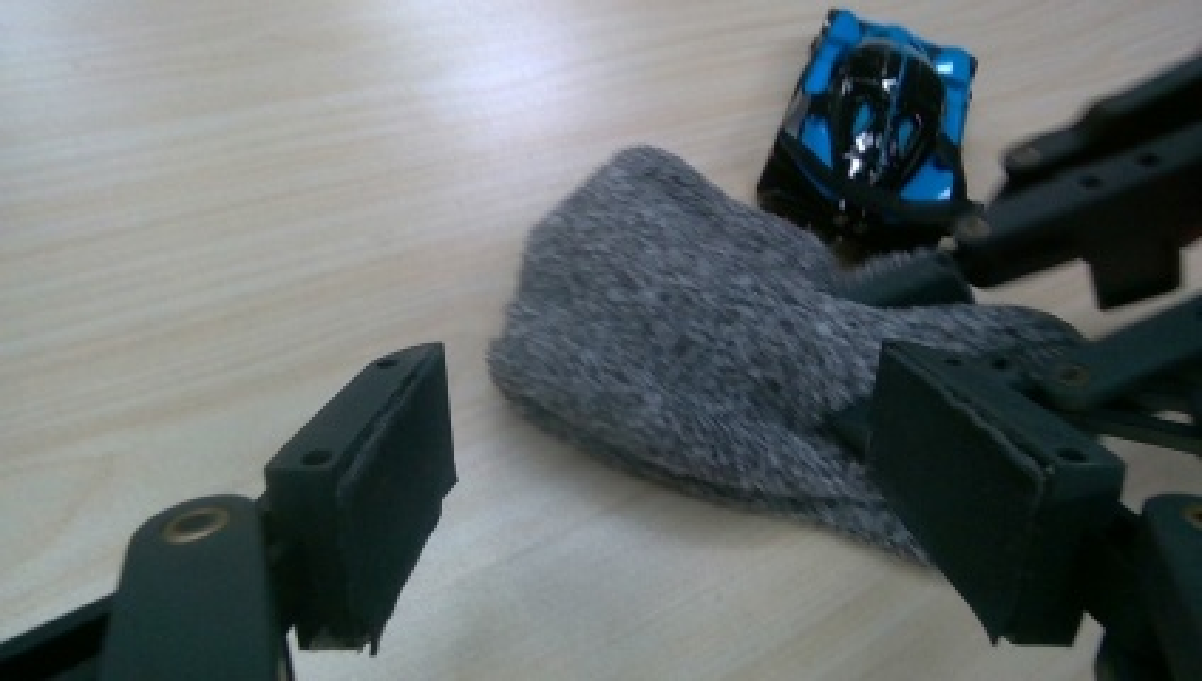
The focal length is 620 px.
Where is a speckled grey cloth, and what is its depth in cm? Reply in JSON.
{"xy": [681, 353], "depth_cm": 14.9}
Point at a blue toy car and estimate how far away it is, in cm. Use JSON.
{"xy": [863, 177], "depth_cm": 20.1}
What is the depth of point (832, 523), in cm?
16.0
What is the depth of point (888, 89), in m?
0.218
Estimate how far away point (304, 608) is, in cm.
6.9
